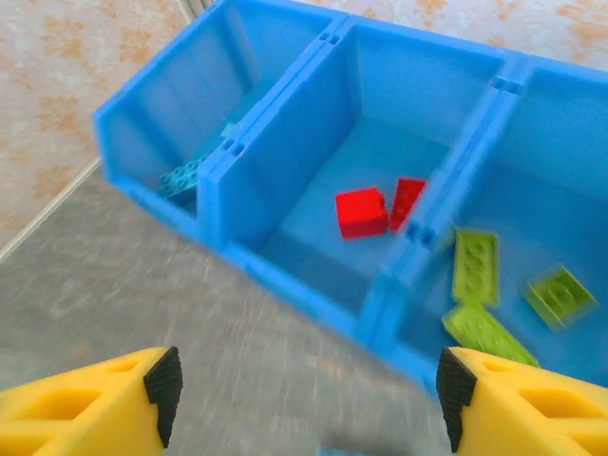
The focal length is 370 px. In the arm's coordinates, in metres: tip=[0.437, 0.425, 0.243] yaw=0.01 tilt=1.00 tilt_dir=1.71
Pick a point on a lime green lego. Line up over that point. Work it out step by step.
Lime green lego: at (556, 294)
Where the gripper would land: (366, 417)
Error right in the image ≈ 0.150 m
Error up in the image ≈ 0.080 m
Image right, in the arm's axes = (cos(yaw), sin(yaw)) = (cos(0.01), sin(0.01)) = (1.000, 0.010)
Image up, in the arm's axes = (-sin(yaw), cos(yaw)) = (-0.010, 1.000)
Move = error right × image right + error up × image up = 0.150 × (1.000, 0.010) + 0.080 × (-0.010, 1.000) = (0.149, 0.082) m
Target = tip + move = (0.437, 0.425) + (0.149, 0.082) = (0.586, 0.507) m
Distance to move = √(0.149² + 0.082²) = 0.170 m
Lined up to begin with (within 0.02 m)? 0.170 ≥ 0.02, so no
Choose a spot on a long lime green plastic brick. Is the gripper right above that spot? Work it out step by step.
Long lime green plastic brick: at (476, 261)
Where the gripper would land: (366, 417)
Error right in the image ≈ 0.098 m
Error up in the image ≈ 0.110 m
Image right, in the arm's axes = (cos(yaw), sin(yaw)) = (cos(0.01), sin(0.01)) = (1.000, 0.010)
Image up, in the arm's axes = (-sin(yaw), cos(yaw)) = (-0.010, 1.000)
Move = error right × image right + error up × image up = 0.098 × (1.000, 0.010) + 0.110 × (-0.010, 1.000) = (0.097, 0.111) m
Target = tip + move = (0.437, 0.425) + (0.097, 0.111) = (0.534, 0.536) m
Distance to move = √(0.097² + 0.111²) = 0.147 m
Lined up (within 0.02 m)? 0.147 ≥ 0.02, so no
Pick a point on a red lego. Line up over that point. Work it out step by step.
Red lego: at (362, 211)
Where the gripper would land: (366, 417)
Error right in the image ≈ 0.011 m
Error up in the image ≈ 0.158 m
Image right, in the arm's axes = (cos(yaw), sin(yaw)) = (cos(0.01), sin(0.01)) = (1.000, 0.010)
Image up, in the arm's axes = (-sin(yaw), cos(yaw)) = (-0.010, 1.000)
Move = error right × image right + error up × image up = 0.011 × (1.000, 0.010) + 0.158 × (-0.010, 1.000) = (0.009, 0.158) m
Target = tip + move = (0.437, 0.425) + (0.009, 0.158) = (0.446, 0.583) m
Distance to move = √(0.009² + 0.158²) = 0.158 m
Lined up to begin with (within 0.02 m)? 0.158 ≥ 0.02, so no
